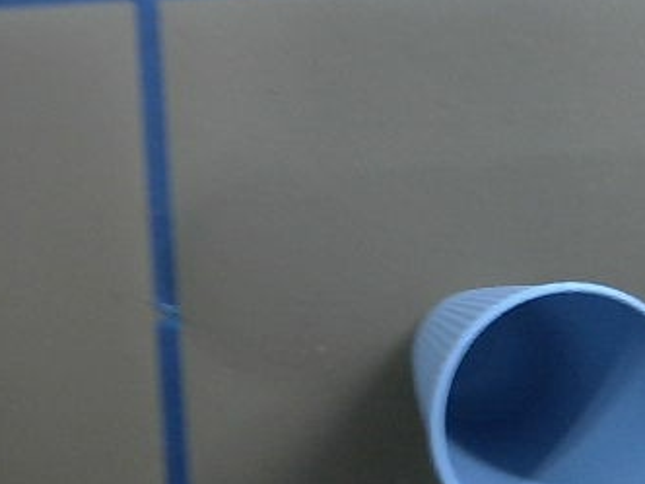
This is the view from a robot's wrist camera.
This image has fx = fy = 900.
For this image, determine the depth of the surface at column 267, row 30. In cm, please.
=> It's 36.6 centimeters away.
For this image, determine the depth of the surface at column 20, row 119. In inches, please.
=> 14.1 inches, roughly.
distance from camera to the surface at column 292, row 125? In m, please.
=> The depth is 0.368 meters.
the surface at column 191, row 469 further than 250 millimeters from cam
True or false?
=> True.
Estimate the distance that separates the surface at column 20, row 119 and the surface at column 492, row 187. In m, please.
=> Approximately 0.194 meters.
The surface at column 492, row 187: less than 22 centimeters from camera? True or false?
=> False.
